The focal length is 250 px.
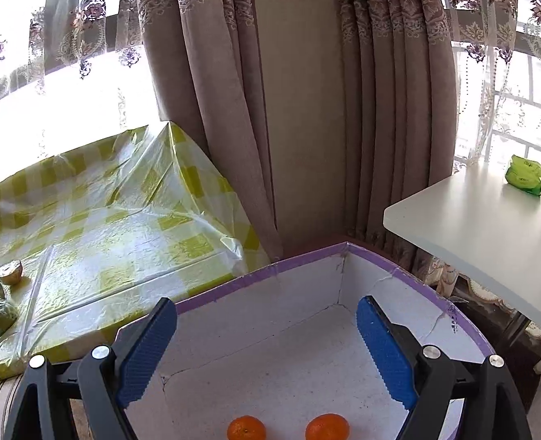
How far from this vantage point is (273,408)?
0.23m

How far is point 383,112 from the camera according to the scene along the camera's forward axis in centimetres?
62.1

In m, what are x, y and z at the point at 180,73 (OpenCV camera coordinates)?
(-0.178, -0.296, 0.422)

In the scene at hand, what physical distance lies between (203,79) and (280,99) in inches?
10.89

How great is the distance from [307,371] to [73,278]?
0.37 metres

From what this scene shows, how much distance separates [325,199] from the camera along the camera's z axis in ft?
2.79

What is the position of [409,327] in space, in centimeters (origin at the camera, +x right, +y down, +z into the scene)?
(17.0, 12.8, 25.2)

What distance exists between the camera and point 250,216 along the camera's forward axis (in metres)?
0.58

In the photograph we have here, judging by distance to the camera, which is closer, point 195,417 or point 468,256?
point 195,417

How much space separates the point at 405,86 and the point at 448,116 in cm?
13.6

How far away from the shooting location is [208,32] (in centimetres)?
35.4

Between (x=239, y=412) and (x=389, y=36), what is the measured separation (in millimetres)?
842

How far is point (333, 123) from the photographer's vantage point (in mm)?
748

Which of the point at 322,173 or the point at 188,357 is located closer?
the point at 188,357

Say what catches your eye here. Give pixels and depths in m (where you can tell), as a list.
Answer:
- white table (491, 224)
- purple-rimmed box (397, 276): 0.263 m
- green bag (526, 175)

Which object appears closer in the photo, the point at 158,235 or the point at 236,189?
the point at 158,235

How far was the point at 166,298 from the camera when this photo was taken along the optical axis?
0.339 ft

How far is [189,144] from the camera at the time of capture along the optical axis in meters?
0.43
